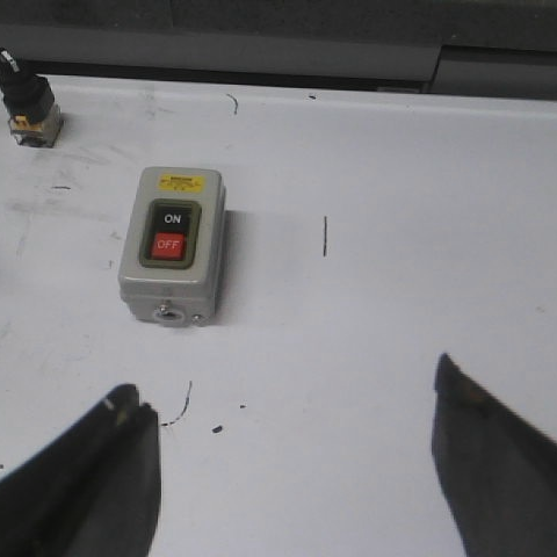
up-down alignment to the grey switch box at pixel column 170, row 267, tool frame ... down: 51 mm
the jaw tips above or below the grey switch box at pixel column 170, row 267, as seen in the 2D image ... below
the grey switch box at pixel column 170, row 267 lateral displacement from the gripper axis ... left: 72 mm
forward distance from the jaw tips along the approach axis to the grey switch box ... 223 mm
